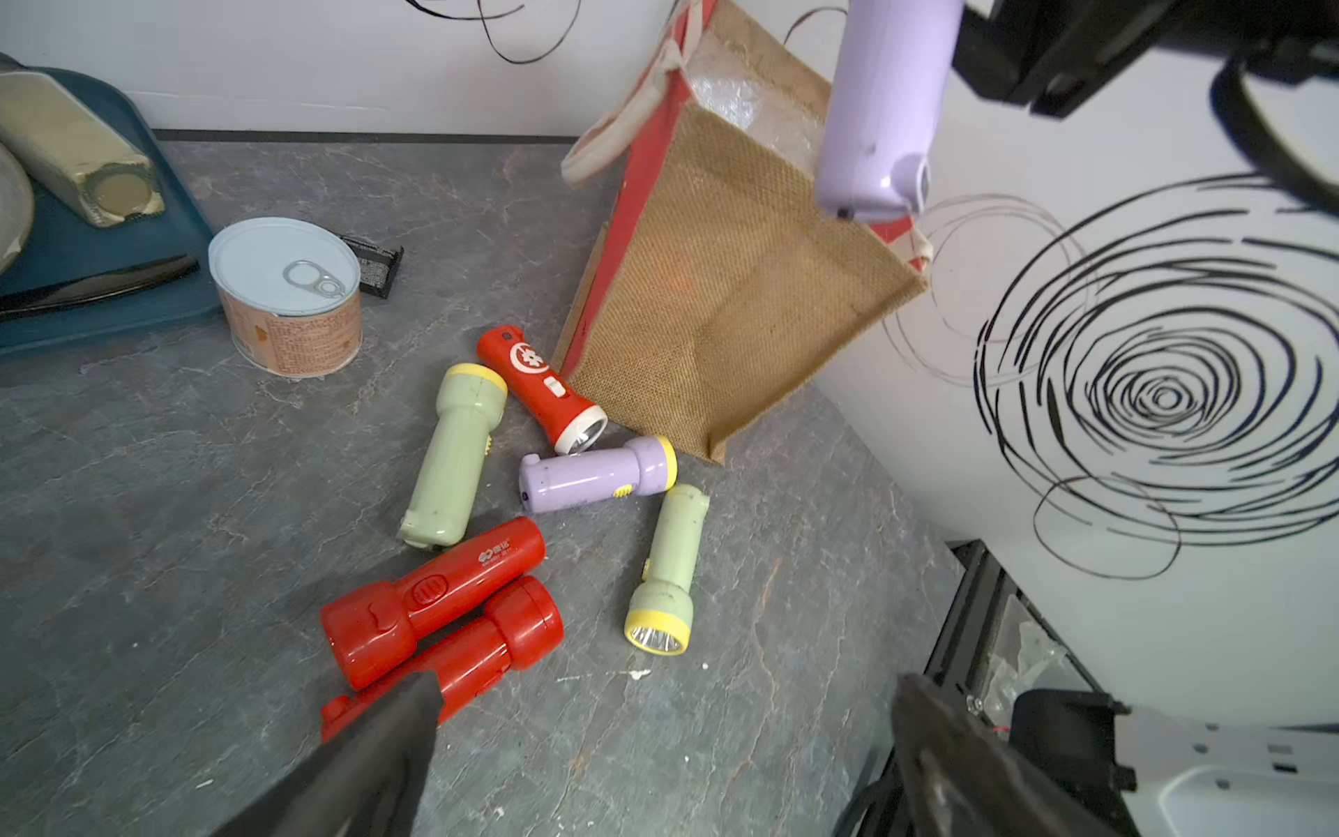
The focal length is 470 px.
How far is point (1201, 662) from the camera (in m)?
0.500
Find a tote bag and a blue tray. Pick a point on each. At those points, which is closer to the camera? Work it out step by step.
Tote bag: at (724, 290), depth ≈ 34.9 cm
Blue tray: at (108, 319), depth ≈ 28.2 cm
Compare the depths: 28.2 < 34.9
Answer: blue tray
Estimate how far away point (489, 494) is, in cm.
34.4
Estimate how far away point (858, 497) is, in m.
0.539
